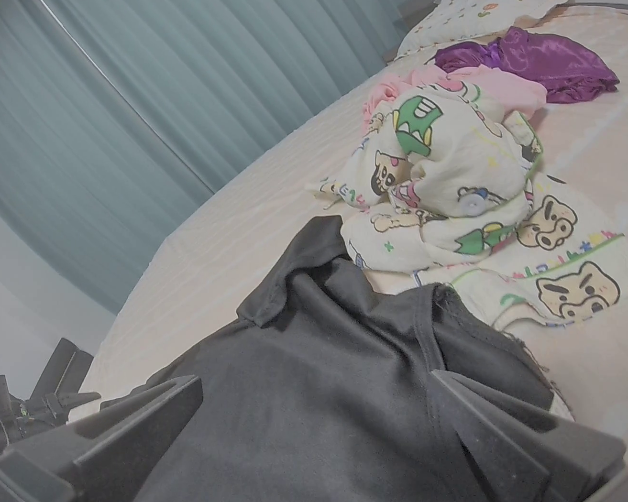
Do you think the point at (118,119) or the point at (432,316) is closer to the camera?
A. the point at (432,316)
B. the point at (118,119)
A. the point at (432,316)
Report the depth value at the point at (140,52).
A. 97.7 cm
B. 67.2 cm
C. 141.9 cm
A. 97.7 cm
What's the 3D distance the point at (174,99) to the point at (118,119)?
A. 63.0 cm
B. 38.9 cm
B. 38.9 cm
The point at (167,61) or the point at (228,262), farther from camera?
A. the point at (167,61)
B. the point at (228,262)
A. the point at (167,61)
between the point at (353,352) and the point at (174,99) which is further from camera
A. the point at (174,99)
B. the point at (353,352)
A. the point at (174,99)
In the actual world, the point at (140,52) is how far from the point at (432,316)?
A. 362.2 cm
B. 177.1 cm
B. 177.1 cm
